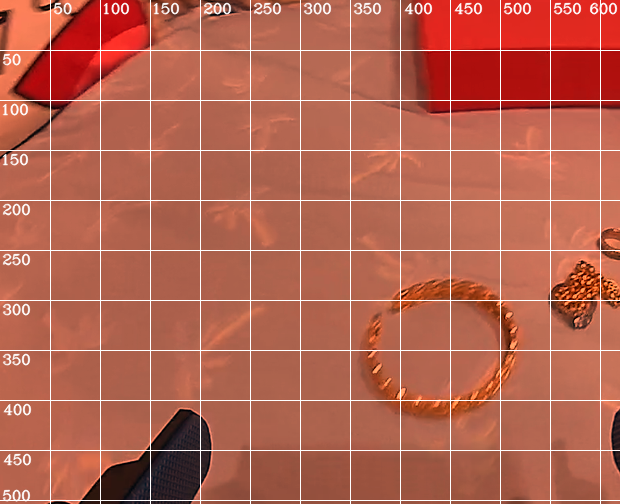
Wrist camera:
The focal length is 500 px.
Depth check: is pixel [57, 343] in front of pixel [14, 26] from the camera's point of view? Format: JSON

{"value": true}

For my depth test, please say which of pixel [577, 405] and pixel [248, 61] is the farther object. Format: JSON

{"value": "pixel [248, 61]"}

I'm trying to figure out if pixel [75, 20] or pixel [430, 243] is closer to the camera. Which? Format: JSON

{"value": "pixel [430, 243]"}

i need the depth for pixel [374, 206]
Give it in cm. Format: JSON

{"value_cm": 25.2}

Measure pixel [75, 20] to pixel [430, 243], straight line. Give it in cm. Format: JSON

{"value_cm": 44.1}

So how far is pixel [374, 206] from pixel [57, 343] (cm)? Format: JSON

{"value_cm": 17.9}

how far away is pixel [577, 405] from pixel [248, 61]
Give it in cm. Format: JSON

{"value_cm": 37.6}

